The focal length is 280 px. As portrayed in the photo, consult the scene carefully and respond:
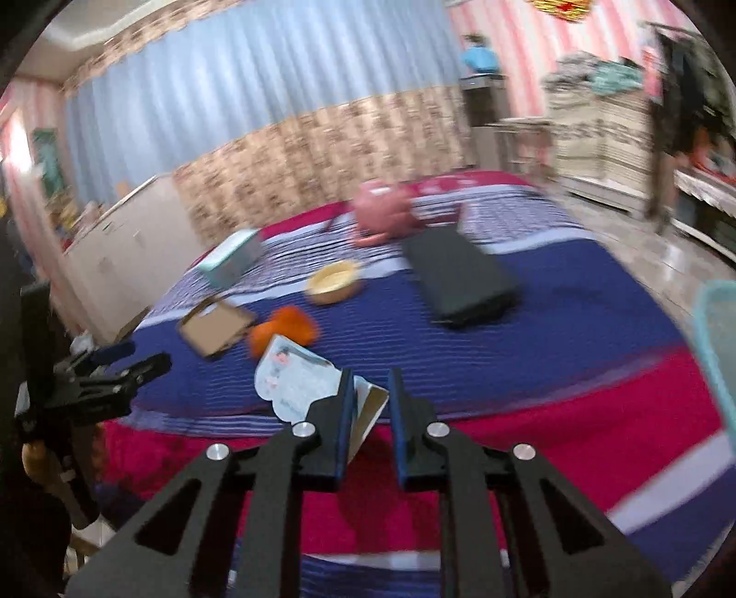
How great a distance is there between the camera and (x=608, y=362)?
133 mm

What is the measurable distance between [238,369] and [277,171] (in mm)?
2279

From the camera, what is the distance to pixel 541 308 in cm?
19.7

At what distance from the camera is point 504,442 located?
125mm

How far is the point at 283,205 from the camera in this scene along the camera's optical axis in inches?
88.87

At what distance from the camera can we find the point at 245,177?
2022 mm

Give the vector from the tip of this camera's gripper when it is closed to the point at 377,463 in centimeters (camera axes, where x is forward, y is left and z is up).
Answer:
(0.9, -0.4, -5.3)

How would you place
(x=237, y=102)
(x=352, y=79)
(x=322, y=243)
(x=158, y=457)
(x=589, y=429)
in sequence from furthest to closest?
(x=352, y=79), (x=237, y=102), (x=322, y=243), (x=158, y=457), (x=589, y=429)

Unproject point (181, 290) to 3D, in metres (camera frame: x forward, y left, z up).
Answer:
(0.455, 0.355, 0.023)

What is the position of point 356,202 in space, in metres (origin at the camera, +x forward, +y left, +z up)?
(0.360, 0.016, 0.132)

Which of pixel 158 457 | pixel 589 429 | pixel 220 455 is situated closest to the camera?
pixel 220 455

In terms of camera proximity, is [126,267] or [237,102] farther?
[237,102]

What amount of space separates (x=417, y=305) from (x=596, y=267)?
18.4 centimetres

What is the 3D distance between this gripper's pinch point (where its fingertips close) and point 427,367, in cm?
7.1

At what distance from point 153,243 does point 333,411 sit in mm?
2049

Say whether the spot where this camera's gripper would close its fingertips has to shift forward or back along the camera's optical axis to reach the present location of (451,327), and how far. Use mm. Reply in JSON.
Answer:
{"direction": "forward", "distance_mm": 82}

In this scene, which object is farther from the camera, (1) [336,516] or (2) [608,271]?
(2) [608,271]

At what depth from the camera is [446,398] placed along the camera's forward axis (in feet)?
0.528

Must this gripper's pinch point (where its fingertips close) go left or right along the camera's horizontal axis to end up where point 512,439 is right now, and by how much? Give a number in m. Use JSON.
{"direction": "right", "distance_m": 0.076}

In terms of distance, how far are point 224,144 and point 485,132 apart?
7.645ft

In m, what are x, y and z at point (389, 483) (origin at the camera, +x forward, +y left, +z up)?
(0.128, -0.011, -0.097)

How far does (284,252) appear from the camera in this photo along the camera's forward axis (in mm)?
415

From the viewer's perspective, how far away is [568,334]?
0.546ft

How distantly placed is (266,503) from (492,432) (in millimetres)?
125

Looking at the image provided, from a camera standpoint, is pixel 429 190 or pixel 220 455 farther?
pixel 429 190

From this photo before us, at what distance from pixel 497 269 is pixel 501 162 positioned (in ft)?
8.554

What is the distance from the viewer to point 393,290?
0.275 m
